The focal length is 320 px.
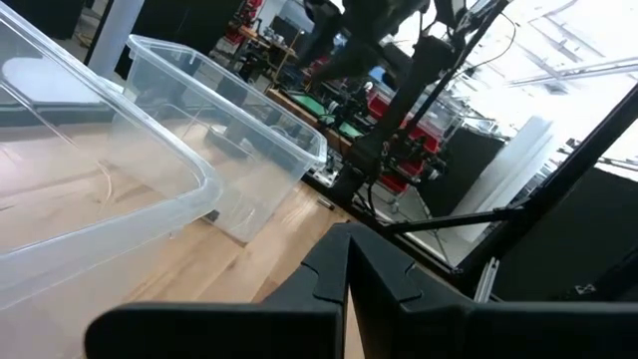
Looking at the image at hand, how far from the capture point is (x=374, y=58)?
1.331 feet

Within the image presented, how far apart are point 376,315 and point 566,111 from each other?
193.09 inches

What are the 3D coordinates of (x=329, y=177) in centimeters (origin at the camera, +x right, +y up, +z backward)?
(2.1, 1.3, -83.3)

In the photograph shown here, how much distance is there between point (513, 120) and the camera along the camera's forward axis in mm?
4343

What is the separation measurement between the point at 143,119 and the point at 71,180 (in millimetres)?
204

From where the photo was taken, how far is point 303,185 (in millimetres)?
741

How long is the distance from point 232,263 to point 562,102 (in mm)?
4828

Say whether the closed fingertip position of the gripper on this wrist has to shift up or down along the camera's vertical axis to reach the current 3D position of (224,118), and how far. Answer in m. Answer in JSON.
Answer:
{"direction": "up", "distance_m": 0.089}

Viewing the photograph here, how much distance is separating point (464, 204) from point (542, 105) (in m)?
1.74

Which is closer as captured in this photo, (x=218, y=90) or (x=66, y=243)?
(x=66, y=243)

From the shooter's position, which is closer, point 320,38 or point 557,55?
point 320,38

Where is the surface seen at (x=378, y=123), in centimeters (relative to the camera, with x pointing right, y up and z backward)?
(12.5, 12.9, -70.7)

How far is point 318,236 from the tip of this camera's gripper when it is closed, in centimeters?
46.2

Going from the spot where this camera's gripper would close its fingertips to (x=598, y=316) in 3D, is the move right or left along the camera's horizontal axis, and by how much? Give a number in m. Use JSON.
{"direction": "right", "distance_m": 0.020}

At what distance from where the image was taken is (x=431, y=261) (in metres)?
0.77

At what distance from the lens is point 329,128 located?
1721mm

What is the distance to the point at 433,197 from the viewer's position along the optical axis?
3917mm

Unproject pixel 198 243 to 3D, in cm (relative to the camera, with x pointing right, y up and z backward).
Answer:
(-14.1, -7.1, -37.1)

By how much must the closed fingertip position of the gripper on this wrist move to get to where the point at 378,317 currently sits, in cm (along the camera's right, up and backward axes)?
(0.3, -1.1, 3.7)

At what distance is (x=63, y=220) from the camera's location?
0.951 feet

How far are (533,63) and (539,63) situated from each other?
0.233ft

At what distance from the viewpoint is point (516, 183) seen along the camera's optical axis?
3593 mm

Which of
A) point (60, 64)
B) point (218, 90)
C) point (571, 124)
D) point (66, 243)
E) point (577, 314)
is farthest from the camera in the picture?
point (571, 124)

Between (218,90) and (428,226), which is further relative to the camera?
(428,226)

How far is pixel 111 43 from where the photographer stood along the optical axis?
205.5 cm

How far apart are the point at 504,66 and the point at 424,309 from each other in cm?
519.1

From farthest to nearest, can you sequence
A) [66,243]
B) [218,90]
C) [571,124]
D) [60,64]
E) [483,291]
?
[571,124], [483,291], [218,90], [60,64], [66,243]
